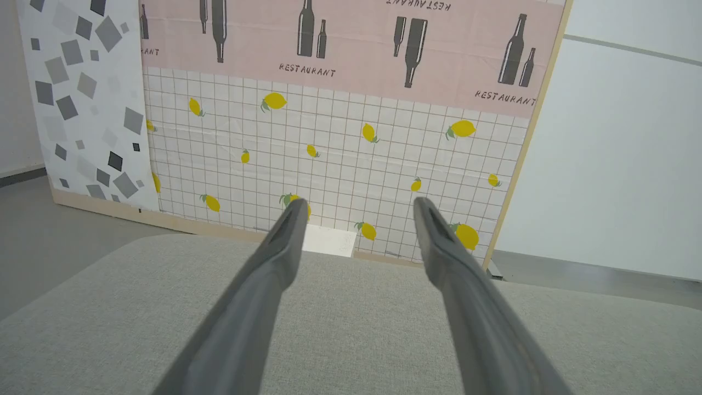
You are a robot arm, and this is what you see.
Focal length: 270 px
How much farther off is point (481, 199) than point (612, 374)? Around 0.595 m.
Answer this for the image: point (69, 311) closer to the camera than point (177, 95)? Yes.
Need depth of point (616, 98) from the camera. Around 0.887 m.
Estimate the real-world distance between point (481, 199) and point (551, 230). Around 0.455 m.
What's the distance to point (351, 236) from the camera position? Around 0.944 m.
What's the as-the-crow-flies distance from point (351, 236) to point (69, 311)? Around 0.734 m.
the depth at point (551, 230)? Around 1.065 m.
